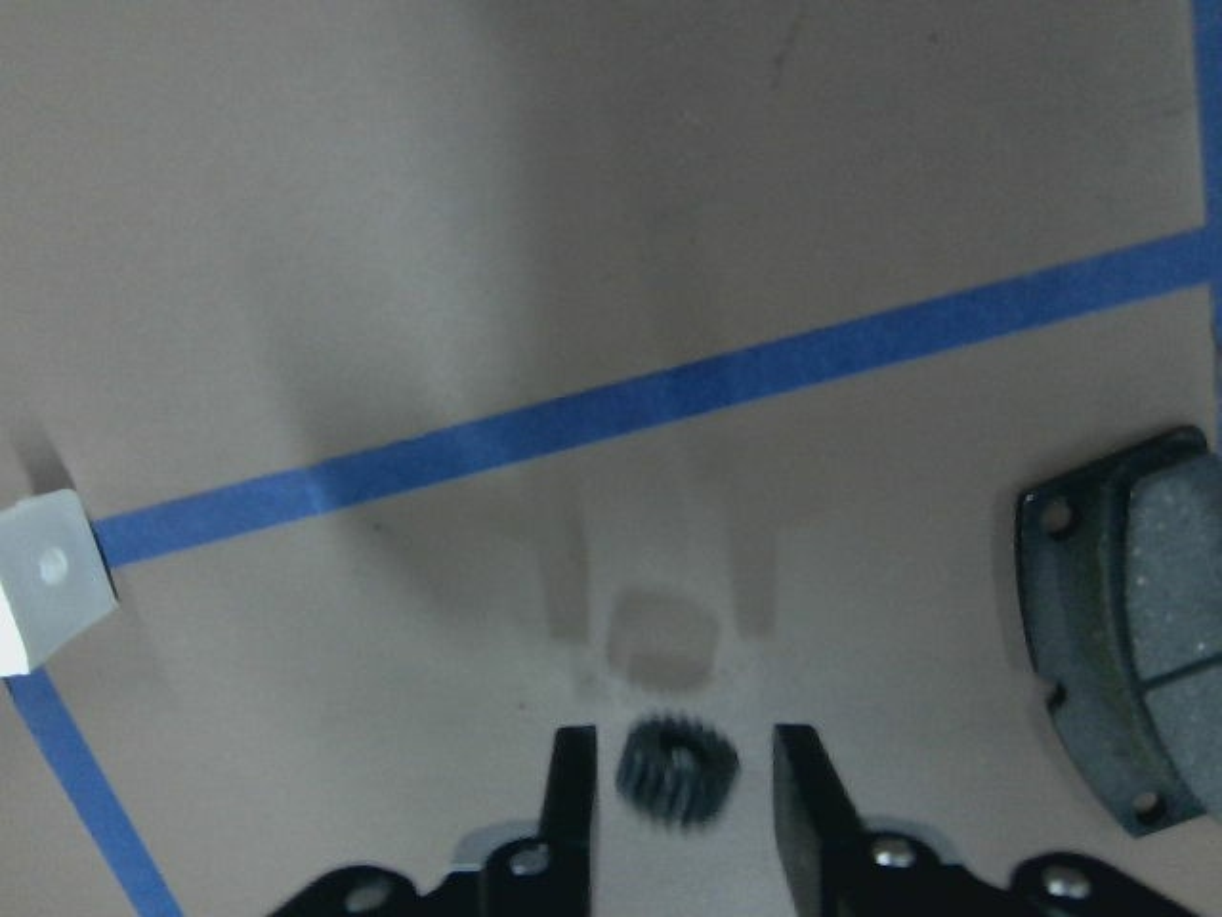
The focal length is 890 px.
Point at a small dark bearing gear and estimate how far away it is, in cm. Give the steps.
Position in the image: (676, 774)
Edge pixels: (626, 745), (727, 796)
Size in pixels = √((727 - 626)² + (796 - 745)²) = 113 px
True size ≈ 2.0 cm
Depth = focal length · true size / size in pixels = 890 · 2.0 / 113 = 15.8 cm
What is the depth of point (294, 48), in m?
0.142
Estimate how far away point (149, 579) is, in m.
0.172
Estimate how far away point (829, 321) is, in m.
0.158
